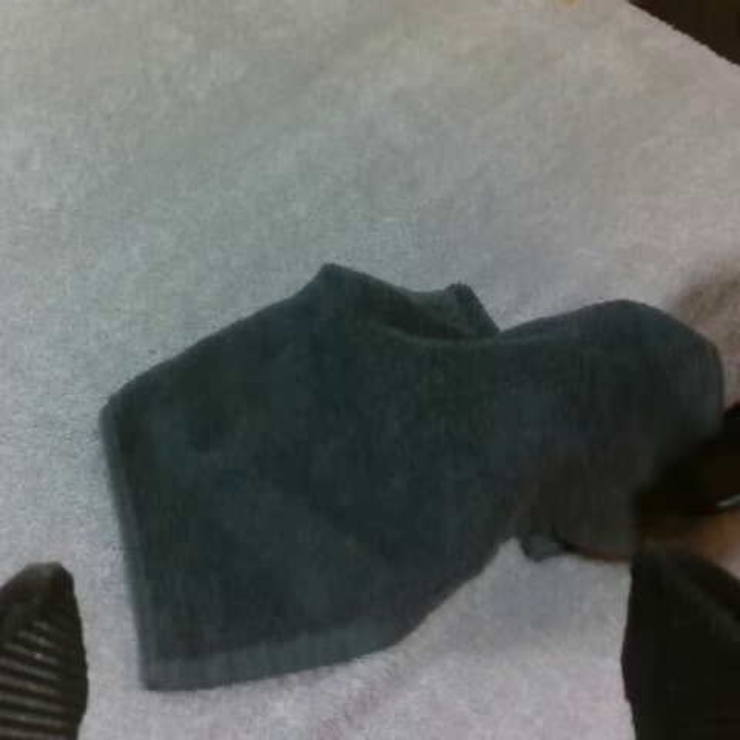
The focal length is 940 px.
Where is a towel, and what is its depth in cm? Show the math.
Location: (389, 480)
Edges: (116, 507), (722, 386)
Span in the image = sqrt((722 - 116)^2 + (507 - 386)^2) = 618 px
Physical span ≈ 27.4 cm
Distance from the camera = focal length * physical span / span in the image = 940 * 27.4 / 618 = 41.7 cm
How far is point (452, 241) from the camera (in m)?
0.520
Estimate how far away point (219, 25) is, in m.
0.606
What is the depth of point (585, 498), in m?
0.414
